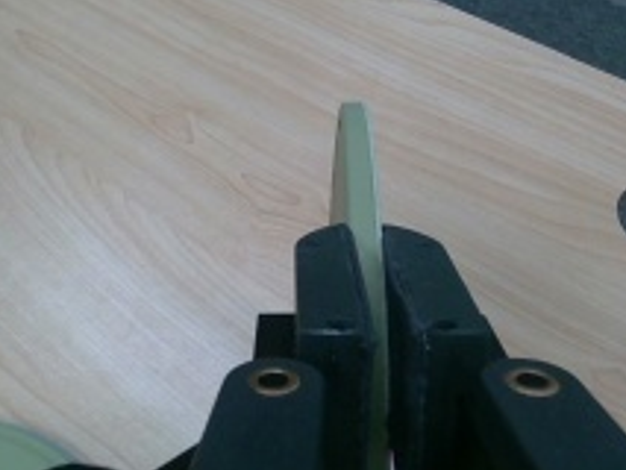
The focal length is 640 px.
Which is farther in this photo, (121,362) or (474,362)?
(121,362)

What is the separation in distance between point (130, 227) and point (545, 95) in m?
0.247

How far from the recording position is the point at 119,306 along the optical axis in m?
0.301

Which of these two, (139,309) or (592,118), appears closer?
(139,309)

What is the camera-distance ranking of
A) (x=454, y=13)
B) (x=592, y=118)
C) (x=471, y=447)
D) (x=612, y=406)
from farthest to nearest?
1. (x=454, y=13)
2. (x=592, y=118)
3. (x=612, y=406)
4. (x=471, y=447)

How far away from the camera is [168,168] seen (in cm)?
34.7

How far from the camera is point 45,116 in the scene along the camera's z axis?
0.369m

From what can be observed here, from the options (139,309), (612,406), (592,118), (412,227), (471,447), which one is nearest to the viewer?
(471,447)

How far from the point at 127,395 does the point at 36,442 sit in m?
0.040

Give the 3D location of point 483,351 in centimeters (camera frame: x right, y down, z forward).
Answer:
(2.0, 1.4, 7.6)

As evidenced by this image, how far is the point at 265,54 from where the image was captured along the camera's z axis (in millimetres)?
396

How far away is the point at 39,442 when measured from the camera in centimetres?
25.7

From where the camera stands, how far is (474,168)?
346 mm

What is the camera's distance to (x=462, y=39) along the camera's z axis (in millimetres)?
403

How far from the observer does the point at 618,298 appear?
0.993ft

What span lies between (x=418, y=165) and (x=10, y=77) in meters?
0.251

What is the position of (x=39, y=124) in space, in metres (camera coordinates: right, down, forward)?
(-0.157, -0.063, 0.365)

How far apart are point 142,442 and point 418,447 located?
217 mm

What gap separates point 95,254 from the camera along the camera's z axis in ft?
1.042

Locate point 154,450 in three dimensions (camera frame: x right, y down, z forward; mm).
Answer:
(-66, 90, 266)

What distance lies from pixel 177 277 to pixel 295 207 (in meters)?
0.070

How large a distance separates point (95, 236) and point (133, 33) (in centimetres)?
15.5

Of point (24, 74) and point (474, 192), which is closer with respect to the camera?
point (474, 192)
